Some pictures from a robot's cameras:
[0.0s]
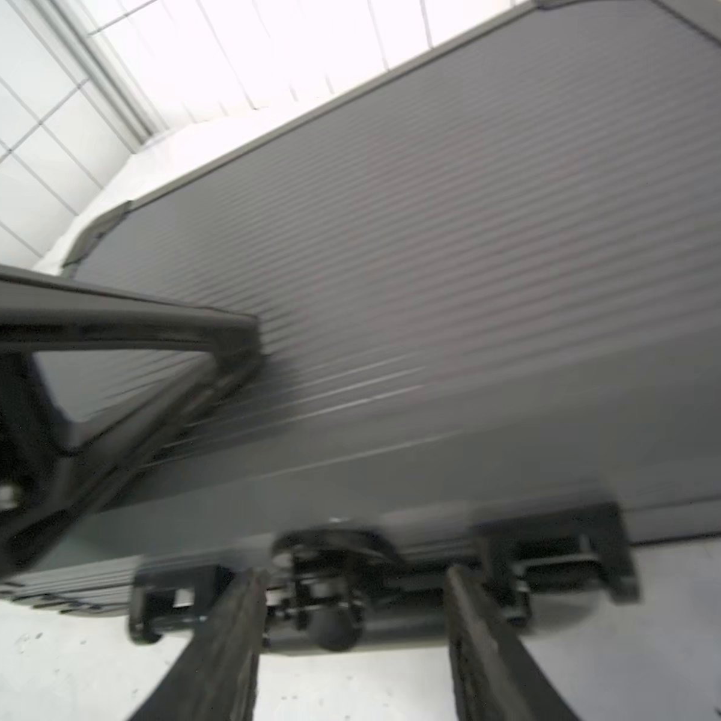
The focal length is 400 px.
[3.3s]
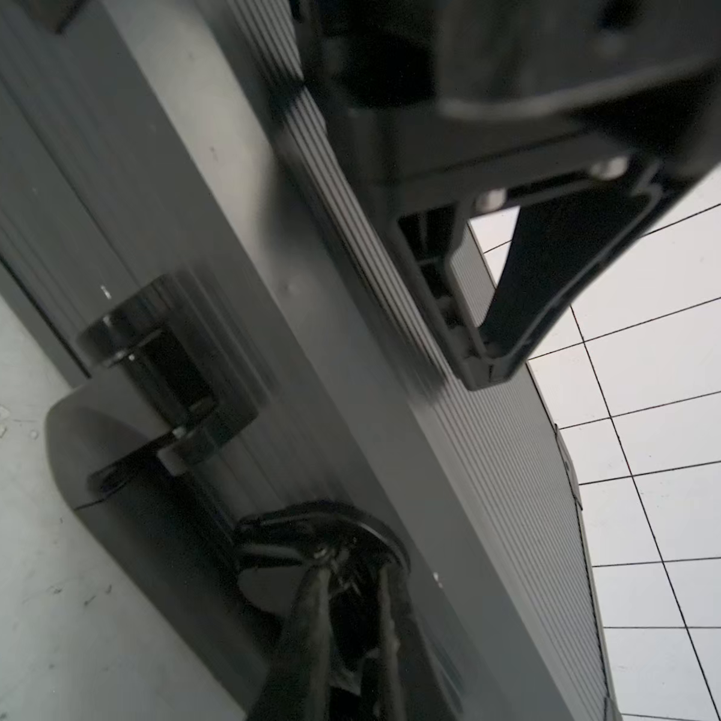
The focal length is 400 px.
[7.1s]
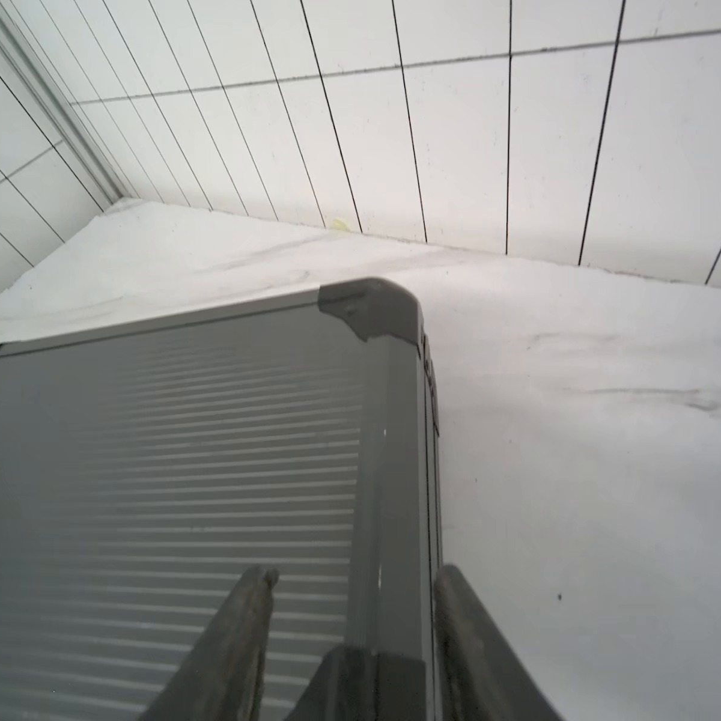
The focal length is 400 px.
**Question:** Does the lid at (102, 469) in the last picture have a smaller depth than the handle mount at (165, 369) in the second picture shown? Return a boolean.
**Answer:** false

